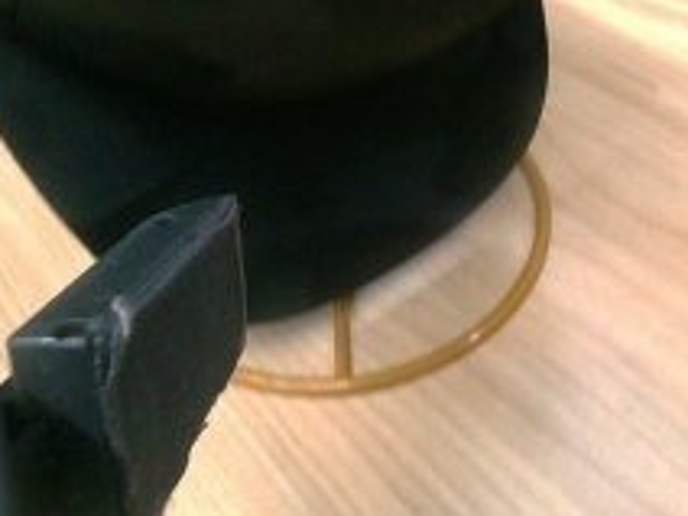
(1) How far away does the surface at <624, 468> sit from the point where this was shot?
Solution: 19.9 cm
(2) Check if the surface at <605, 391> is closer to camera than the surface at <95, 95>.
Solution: no
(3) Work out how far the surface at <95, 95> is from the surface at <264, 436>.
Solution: 10.9 cm
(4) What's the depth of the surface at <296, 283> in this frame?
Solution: 22.3 cm
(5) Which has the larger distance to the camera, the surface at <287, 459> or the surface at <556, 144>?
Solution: the surface at <556, 144>
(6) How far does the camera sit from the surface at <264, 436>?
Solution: 22.1 cm
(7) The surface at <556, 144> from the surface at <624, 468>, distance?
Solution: 14.2 cm
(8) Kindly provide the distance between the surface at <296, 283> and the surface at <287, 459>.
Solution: 5.2 cm
